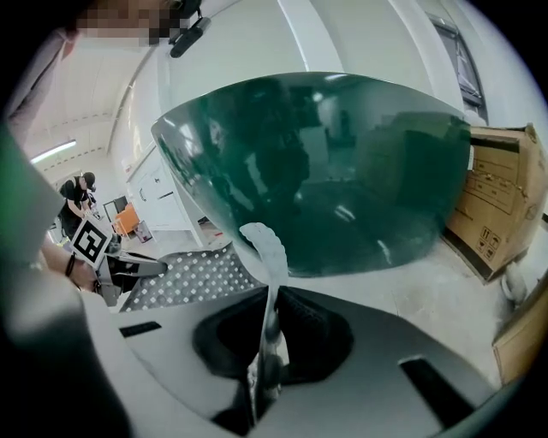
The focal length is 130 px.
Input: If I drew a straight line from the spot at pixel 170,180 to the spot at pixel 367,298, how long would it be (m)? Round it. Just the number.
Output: 1.11
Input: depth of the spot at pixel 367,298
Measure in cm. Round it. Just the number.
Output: 32
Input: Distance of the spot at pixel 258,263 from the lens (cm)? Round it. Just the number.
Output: 61
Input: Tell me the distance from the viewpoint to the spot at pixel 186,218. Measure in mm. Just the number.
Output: 770
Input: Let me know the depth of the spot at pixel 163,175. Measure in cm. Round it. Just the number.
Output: 66
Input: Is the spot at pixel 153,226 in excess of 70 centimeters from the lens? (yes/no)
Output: Yes.
